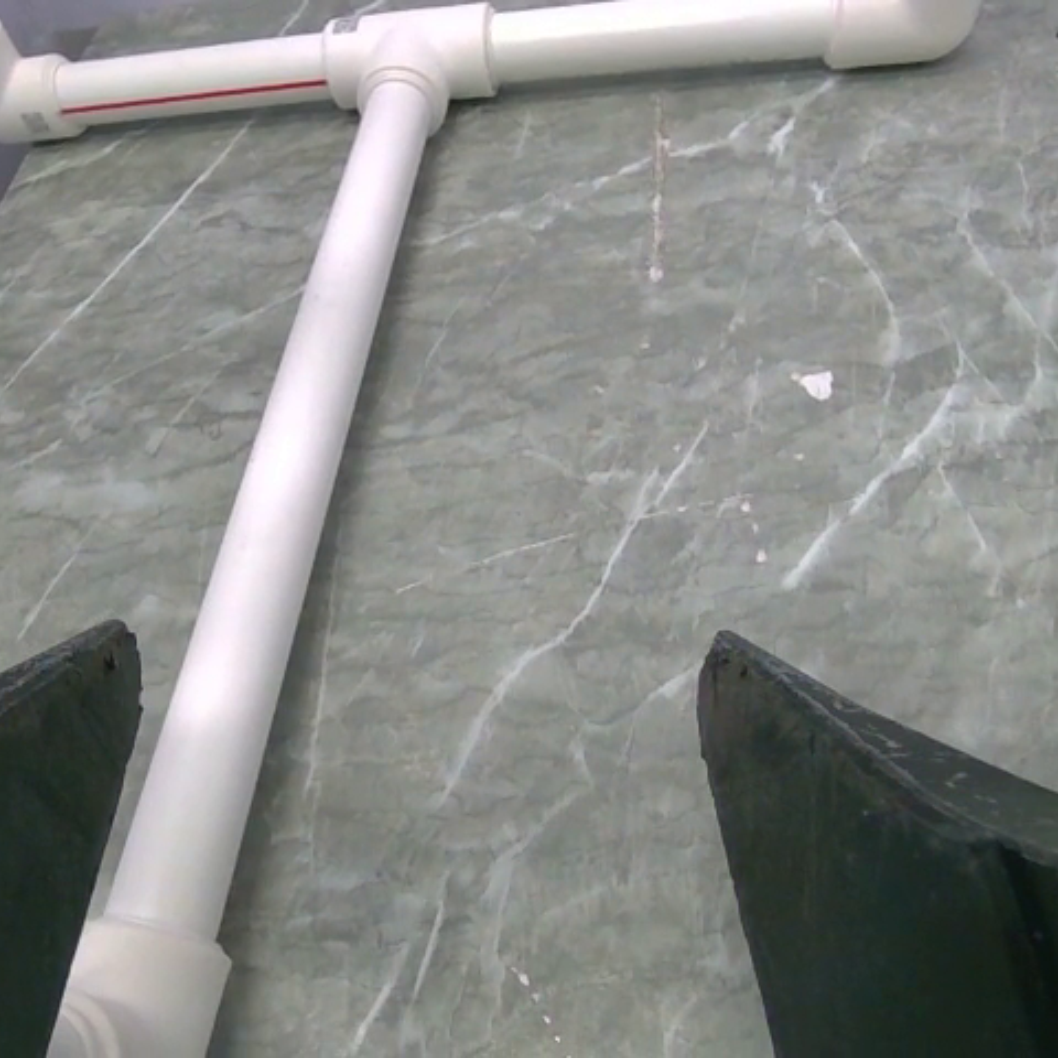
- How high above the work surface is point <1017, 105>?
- Its height is 0.000 m.
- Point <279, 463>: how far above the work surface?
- It's 0.027 m up.
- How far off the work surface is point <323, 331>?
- It's 0.026 m up.
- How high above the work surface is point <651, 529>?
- It's 0.000 m up.
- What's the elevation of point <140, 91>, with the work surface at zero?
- Its height is 0.021 m.
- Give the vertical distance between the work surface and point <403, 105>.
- Its height is 0.024 m.
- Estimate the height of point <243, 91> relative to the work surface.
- It's 0.017 m up.
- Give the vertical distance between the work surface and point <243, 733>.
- It's 0.022 m up.
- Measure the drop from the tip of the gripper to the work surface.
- The drop is 0.092 m.
